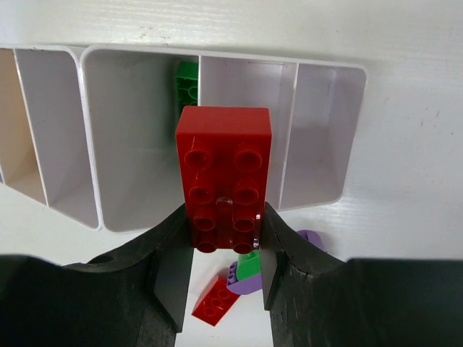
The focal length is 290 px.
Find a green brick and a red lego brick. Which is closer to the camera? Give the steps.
Green brick: at (187, 85), depth: about 22.4 cm
Red lego brick: at (224, 177), depth: about 10.8 cm
Depths: 10.8 < 22.4
Answer: red lego brick
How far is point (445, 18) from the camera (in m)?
0.22
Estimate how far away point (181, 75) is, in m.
0.21
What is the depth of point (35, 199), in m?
0.19
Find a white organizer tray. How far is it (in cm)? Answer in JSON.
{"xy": [137, 220], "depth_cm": 16.4}
